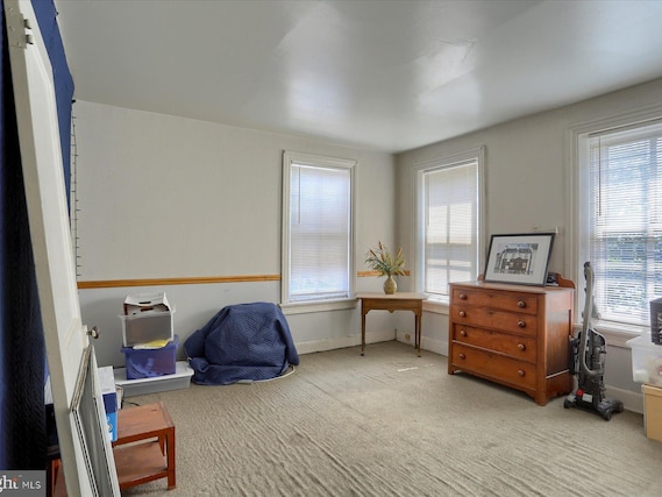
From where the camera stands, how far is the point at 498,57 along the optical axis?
97.8 inches

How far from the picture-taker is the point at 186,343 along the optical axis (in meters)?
3.78

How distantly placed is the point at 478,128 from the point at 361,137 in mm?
1229

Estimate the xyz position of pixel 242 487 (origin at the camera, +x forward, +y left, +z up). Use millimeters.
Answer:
(2021, 445, -1203)

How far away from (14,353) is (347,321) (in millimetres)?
3873

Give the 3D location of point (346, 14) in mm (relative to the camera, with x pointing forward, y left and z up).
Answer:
(2034, -78, 1193)

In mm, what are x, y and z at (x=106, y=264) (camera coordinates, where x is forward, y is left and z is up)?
(3499, 1948, -141)

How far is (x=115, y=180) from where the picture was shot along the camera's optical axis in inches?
139

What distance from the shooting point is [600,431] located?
2.60 metres

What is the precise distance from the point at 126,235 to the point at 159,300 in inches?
27.3

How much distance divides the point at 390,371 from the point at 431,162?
96.1 inches

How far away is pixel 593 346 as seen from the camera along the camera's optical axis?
292 centimetres

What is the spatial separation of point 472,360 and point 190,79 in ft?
10.8

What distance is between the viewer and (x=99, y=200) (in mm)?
3473

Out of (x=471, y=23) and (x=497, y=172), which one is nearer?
(x=471, y=23)

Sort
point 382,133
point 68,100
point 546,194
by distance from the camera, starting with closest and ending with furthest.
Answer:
point 68,100 < point 546,194 < point 382,133

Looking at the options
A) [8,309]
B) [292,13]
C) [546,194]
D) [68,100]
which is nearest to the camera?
[8,309]

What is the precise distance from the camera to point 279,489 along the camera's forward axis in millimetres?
2003

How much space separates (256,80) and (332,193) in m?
1.99

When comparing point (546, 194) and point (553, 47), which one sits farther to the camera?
point (546, 194)

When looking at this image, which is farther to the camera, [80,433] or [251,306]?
[251,306]

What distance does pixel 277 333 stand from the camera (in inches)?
152

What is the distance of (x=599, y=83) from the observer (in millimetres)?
2855
